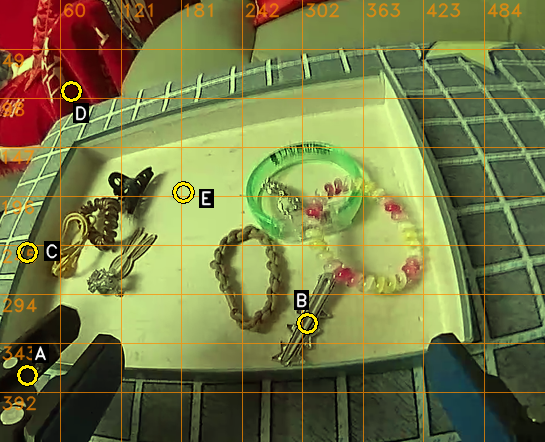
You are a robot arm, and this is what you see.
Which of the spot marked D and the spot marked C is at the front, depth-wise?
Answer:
the spot marked C
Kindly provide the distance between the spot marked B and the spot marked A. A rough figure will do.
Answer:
5 in
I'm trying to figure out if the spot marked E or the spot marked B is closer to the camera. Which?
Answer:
the spot marked B
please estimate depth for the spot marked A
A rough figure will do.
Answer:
4 in
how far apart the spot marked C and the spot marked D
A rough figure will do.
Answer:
27 in
